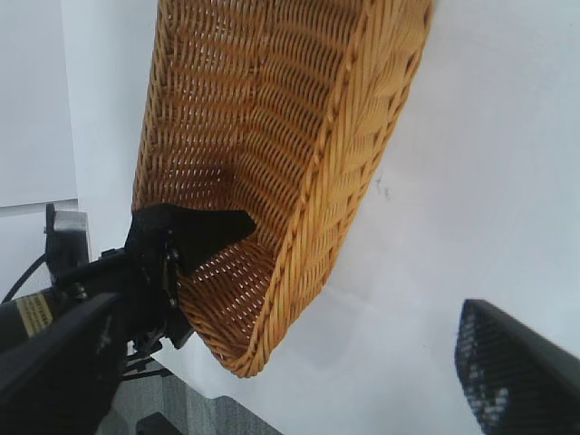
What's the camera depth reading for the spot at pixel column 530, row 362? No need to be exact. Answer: From the lens, the spot at pixel column 530, row 362 is about 9 centimetres away.
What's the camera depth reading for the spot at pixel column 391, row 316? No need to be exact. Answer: From the lens, the spot at pixel column 391, row 316 is about 31 centimetres away.
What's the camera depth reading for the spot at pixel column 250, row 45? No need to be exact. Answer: From the lens, the spot at pixel column 250, row 45 is about 34 centimetres away.
